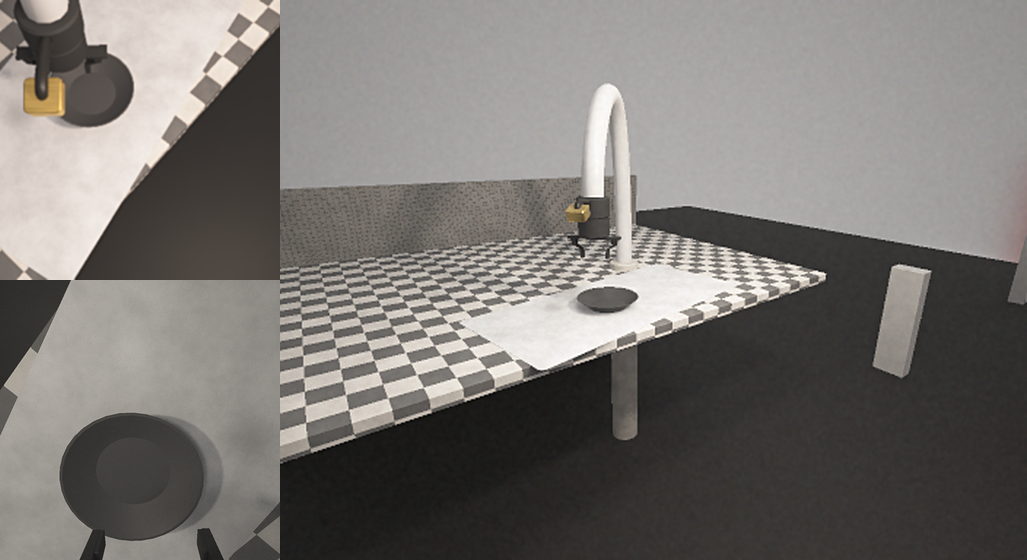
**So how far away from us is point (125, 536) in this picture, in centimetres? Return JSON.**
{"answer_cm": 25.5}

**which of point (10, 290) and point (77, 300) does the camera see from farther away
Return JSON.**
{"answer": "point (10, 290)"}

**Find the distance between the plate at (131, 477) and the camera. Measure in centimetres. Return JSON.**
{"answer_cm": 25.7}

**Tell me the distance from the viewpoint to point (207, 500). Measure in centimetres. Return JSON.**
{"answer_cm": 26.5}

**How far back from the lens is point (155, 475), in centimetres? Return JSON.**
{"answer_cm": 25.5}

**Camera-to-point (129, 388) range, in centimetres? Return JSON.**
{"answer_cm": 23.3}

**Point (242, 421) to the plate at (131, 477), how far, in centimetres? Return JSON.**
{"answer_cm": 13.6}

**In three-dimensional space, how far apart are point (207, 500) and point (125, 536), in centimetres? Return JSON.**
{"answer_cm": 10.4}

